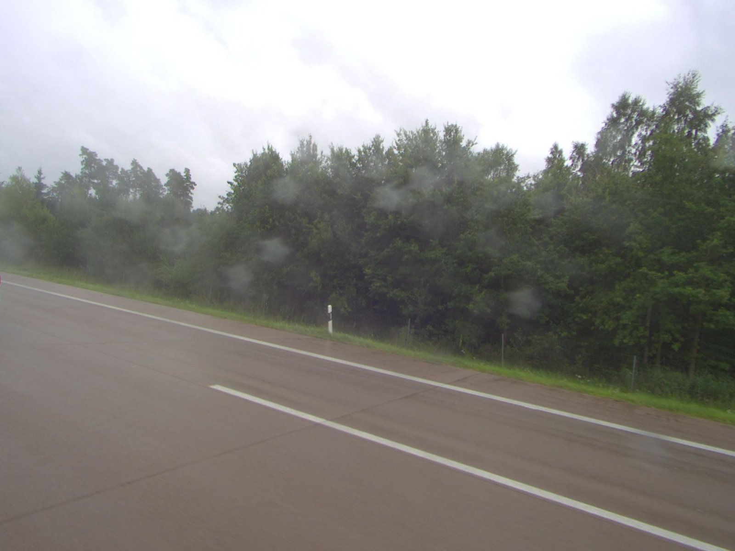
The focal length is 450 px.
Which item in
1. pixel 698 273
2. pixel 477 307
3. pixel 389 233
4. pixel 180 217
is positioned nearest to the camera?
pixel 698 273

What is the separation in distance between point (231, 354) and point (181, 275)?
1122 inches

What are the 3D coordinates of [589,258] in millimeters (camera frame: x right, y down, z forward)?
(11372, -809, 23937)

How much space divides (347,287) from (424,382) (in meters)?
20.9

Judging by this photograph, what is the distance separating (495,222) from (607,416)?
1912cm

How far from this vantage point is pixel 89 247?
138 ft

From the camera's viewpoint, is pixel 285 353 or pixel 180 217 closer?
pixel 285 353

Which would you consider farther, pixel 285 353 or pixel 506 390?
pixel 285 353

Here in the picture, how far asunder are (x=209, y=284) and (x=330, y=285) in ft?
35.3

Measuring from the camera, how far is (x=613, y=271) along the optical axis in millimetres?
22902

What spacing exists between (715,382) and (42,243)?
2373 centimetres

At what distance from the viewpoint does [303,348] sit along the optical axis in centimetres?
1045

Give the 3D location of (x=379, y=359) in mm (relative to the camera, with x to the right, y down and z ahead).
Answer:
(272, 1871, 10448)

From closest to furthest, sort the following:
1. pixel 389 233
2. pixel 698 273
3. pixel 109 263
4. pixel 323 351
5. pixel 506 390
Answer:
1. pixel 506 390
2. pixel 323 351
3. pixel 698 273
4. pixel 389 233
5. pixel 109 263

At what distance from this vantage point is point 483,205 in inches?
968

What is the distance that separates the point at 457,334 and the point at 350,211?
12.2 meters

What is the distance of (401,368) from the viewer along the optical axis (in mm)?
9490

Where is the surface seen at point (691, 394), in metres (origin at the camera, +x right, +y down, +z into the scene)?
(13.60, 4.84, 19.61)

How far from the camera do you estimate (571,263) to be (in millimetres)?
23792

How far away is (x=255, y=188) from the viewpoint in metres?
32.9

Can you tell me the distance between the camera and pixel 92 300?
14576 millimetres

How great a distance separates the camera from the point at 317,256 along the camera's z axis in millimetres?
30691

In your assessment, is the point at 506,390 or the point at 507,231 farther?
the point at 507,231
